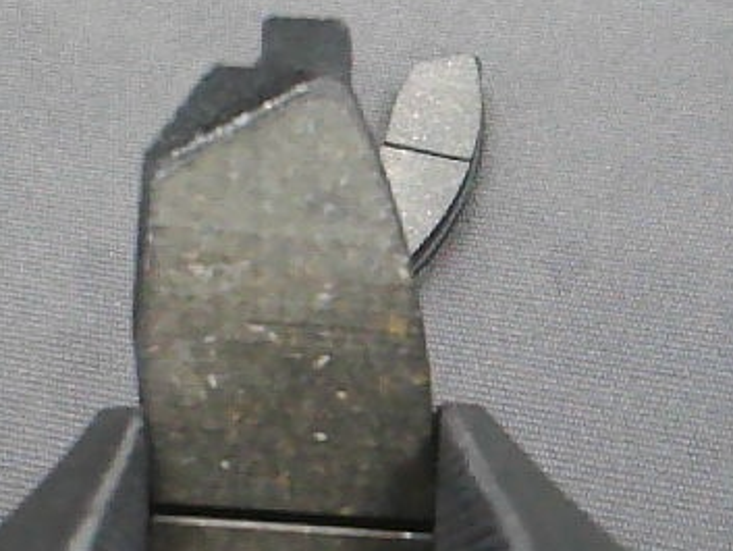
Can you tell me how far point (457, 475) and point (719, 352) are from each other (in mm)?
255

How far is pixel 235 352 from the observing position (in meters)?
0.117

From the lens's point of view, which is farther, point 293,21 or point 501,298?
point 501,298

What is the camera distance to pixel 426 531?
122mm

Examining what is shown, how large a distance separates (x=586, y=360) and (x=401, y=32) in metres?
0.156

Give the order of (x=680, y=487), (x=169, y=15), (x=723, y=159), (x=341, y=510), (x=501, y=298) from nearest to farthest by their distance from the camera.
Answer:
(x=341, y=510) → (x=680, y=487) → (x=501, y=298) → (x=723, y=159) → (x=169, y=15)

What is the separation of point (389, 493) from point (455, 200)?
9.79 inches

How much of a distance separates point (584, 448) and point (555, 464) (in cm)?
1.1

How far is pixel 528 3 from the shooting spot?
0.421 metres

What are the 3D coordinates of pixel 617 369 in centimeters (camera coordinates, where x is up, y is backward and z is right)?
(-3.0, -33.9, 8.0)

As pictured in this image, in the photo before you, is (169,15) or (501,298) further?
(169,15)

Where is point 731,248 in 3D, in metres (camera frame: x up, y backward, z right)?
(0.009, -0.360, 0.123)

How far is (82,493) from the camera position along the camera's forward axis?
9.4 centimetres

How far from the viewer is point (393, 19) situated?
419 millimetres

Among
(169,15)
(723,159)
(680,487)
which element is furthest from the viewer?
(169,15)

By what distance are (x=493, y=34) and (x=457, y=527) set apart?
1.086 feet

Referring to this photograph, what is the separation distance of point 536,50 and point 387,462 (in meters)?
0.314

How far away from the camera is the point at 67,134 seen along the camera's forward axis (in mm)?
395

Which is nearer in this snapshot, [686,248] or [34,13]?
[686,248]

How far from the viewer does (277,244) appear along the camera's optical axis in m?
0.116

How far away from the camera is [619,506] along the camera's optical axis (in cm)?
31.8

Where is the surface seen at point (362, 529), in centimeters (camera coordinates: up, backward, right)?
(-2.9, -12.1, -0.1)

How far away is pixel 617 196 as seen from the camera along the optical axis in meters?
0.372
